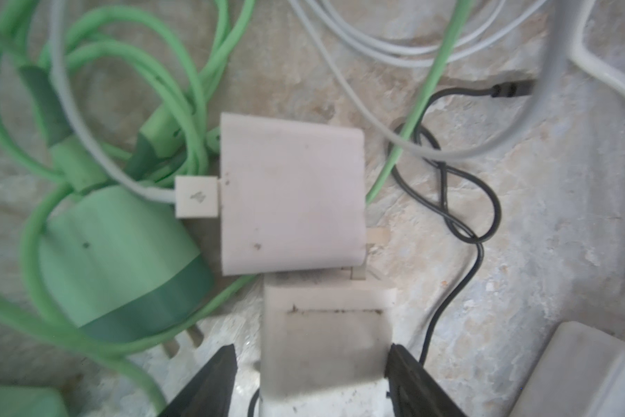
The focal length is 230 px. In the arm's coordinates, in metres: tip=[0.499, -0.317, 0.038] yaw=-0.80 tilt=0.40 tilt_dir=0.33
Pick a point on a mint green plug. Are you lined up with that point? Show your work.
Mint green plug: pixel (112, 254)
Going straight down, the gripper lands at: (310, 351)
Offset right in the image ≈ -0.062 m
Offset up in the image ≈ 0.044 m
Image right, in the arm's axes = (cos(yaw), sin(yaw)) = (cos(-0.80), sin(-0.80)) = (0.697, -0.717)
Image up, in the arm's axes = (-sin(yaw), cos(yaw)) = (0.717, 0.697)
Move = offset right · image right + offset up · image up = -0.062 · (0.697, -0.717) + 0.044 · (0.717, 0.697) = (-0.012, 0.075) m
Goal = tip + move = (0.499, -0.317) + (-0.012, 0.075) = (0.487, -0.242) m
Length of the move = √((-0.012)² + 0.075²) = 0.076 m
Lined up (within 0.02 m)? 0.076 ≥ 0.02, so no
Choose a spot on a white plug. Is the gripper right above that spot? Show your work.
White plug: pixel (326, 344)
Going straight down, the gripper lands at: (310, 351)
Offset right in the image ≈ 0.002 m
Offset up in the image ≈ 0.013 m
Image right, in the arm's axes = (cos(yaw), sin(yaw)) = (cos(-0.80), sin(-0.80)) = (0.697, -0.717)
Image up, in the arm's axes = (-sin(yaw), cos(yaw)) = (0.717, 0.697)
Move = offset right · image right + offset up · image up = 0.002 · (0.697, -0.717) + 0.013 · (0.717, 0.697) = (0.011, 0.008) m
Goal = tip + move = (0.499, -0.317) + (0.011, 0.008) = (0.510, -0.309) m
Length of the move = √(0.011² + 0.008²) = 0.014 m
Lined up (within 0.02 m)? 0.014 < 0.02, so yes
